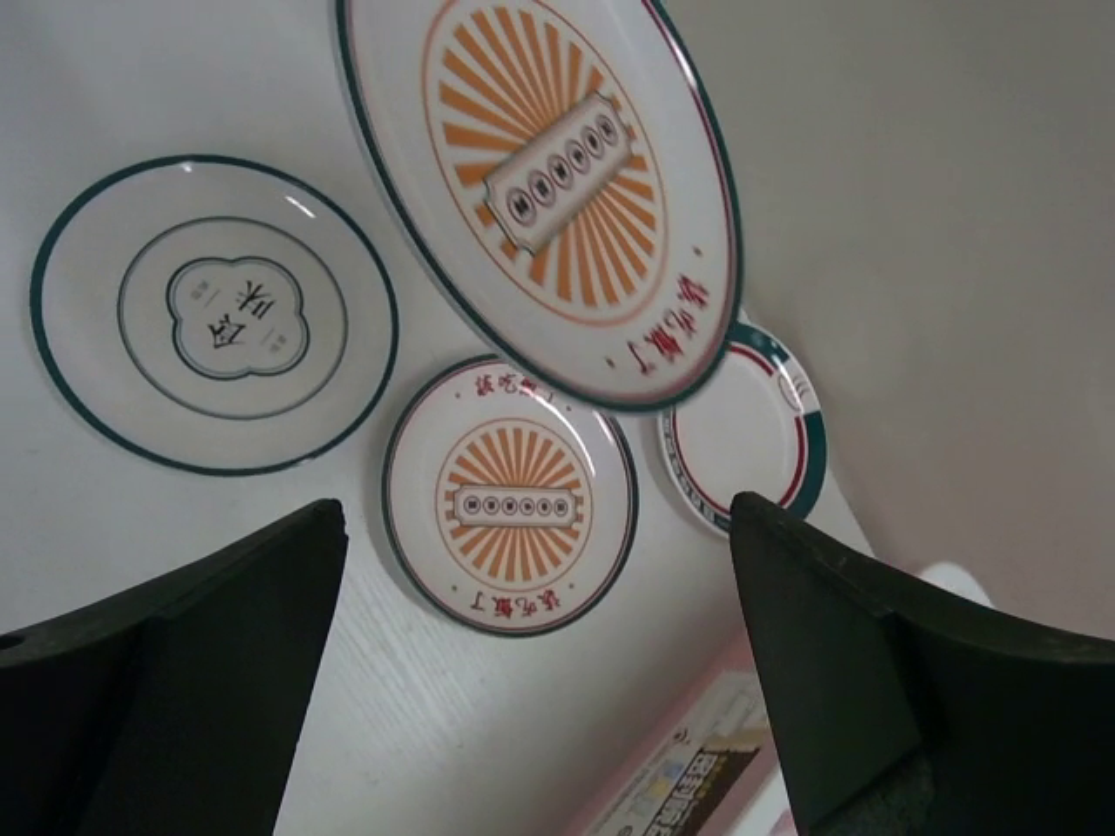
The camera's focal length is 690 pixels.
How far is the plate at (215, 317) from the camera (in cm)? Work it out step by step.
Actual size ≈ 18.3 cm
Edge pixels: (214, 155), (214, 474)
Apparent size = 474 - 155 = 319 px
Distance = focal length * actual size / apparent size = 690 * 18.3 / 319 = 39.6 cm
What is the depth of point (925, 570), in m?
0.416
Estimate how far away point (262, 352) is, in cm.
38.5
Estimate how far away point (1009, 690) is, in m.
0.056
